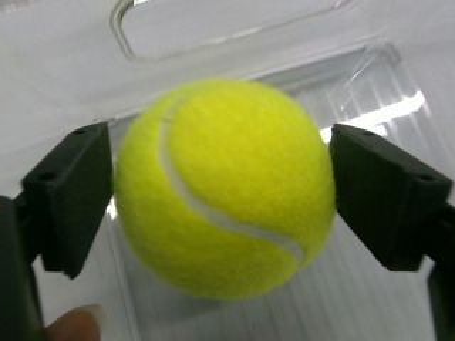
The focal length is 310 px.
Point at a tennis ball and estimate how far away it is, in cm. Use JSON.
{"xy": [225, 188], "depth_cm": 7.8}
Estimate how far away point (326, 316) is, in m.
0.120
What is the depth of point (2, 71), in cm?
16.0
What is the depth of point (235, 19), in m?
0.151
